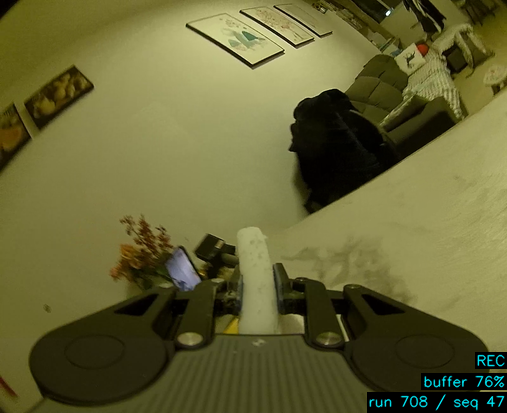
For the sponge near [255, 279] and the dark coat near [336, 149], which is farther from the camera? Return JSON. {"answer": "dark coat"}
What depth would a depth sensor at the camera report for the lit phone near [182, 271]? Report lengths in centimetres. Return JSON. {"answer_cm": 41.8}
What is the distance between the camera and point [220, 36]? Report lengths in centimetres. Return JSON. {"answer_cm": 134.9}
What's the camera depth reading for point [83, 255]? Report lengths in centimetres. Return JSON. {"answer_cm": 69.1}
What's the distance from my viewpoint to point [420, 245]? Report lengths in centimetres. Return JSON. {"answer_cm": 18.1}
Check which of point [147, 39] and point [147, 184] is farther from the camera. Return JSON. {"answer": "point [147, 39]"}
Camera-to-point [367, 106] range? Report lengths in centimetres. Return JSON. {"answer_cm": 142.2}
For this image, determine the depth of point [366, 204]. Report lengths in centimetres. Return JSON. {"answer_cm": 33.4}
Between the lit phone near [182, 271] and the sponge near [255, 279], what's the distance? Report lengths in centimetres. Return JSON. {"answer_cm": 35.8}
